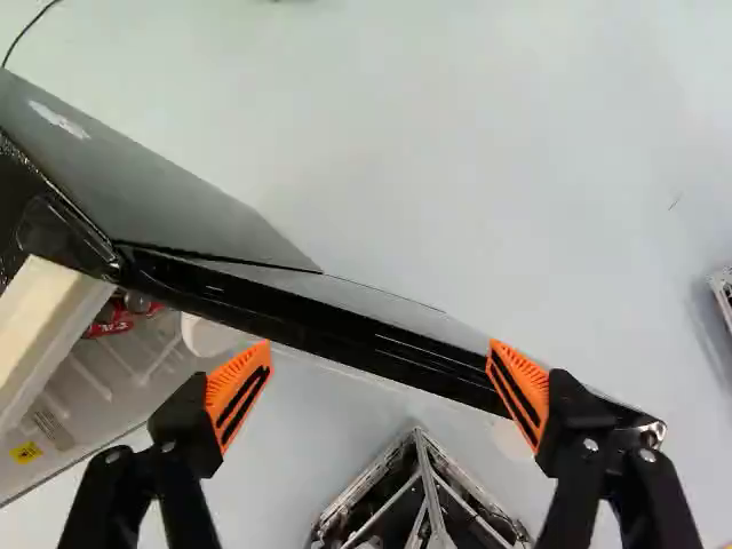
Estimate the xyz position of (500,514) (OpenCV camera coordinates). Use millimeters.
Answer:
(391, 724, 863)

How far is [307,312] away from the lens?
0.231 metres

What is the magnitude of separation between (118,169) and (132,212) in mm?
131

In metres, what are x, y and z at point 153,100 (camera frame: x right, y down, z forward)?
(-0.873, -0.729, 1.042)

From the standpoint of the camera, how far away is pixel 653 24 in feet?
3.138

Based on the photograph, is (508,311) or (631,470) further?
(508,311)

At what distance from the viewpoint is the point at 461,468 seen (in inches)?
37.05

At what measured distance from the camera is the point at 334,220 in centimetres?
102.1

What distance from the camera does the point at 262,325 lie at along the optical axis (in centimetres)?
22.2

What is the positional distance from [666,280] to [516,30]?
3.527ft

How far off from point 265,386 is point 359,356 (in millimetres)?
930

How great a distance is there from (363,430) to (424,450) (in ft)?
0.936

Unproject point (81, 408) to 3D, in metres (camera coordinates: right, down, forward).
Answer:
(-0.551, 0.227, 0.493)

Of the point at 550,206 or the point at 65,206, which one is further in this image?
the point at 550,206

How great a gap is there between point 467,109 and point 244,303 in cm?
111.5

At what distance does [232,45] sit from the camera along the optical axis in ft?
3.385

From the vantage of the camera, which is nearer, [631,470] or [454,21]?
[631,470]

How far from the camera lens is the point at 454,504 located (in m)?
0.694

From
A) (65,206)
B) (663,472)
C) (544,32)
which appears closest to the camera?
(663,472)

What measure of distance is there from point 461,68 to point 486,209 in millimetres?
535

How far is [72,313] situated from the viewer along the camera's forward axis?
235 millimetres

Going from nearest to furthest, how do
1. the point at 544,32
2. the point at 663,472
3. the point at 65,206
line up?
the point at 663,472 < the point at 65,206 < the point at 544,32

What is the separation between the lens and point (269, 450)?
100.6 cm
